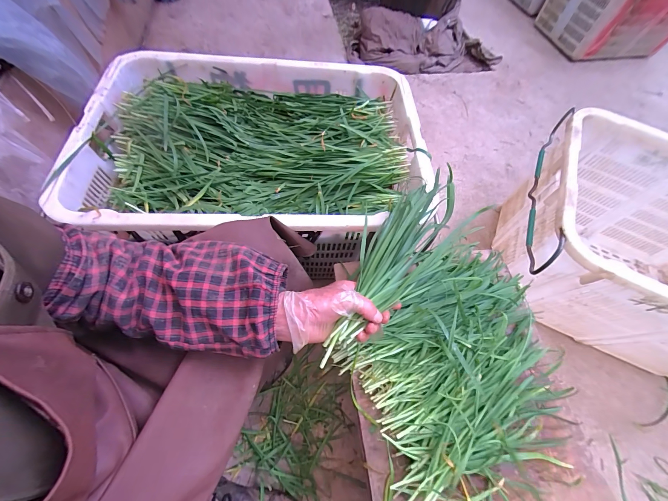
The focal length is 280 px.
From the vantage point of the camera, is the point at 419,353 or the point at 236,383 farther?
the point at 419,353

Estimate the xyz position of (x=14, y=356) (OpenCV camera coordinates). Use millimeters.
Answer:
(-225, 75, 199)

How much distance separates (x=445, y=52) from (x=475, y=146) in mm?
555

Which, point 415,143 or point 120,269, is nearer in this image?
point 120,269

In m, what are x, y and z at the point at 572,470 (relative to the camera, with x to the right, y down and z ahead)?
(0.356, 0.329, 0.422)

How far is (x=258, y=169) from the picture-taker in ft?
1.999

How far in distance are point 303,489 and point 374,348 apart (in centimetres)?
38.9

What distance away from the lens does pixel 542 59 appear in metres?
1.251

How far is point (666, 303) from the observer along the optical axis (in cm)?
50.8

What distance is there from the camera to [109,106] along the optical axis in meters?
0.566

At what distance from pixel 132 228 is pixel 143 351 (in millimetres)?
198

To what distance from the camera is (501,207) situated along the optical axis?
934 millimetres

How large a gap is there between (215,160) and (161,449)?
50.7 cm

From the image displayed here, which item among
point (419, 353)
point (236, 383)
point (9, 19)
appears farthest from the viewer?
point (9, 19)

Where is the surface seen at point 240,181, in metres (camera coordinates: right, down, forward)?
(-0.198, -0.147, 0.601)

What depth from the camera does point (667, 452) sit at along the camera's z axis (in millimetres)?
675

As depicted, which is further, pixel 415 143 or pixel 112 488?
pixel 415 143

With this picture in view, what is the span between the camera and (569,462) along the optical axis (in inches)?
16.80

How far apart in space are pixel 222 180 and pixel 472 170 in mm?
869

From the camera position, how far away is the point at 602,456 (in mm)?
669

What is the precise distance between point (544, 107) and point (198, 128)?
52.56 inches

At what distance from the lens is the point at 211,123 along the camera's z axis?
2.019 ft

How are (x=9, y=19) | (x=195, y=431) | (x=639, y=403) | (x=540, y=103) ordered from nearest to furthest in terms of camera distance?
(x=195, y=431) → (x=9, y=19) → (x=639, y=403) → (x=540, y=103)
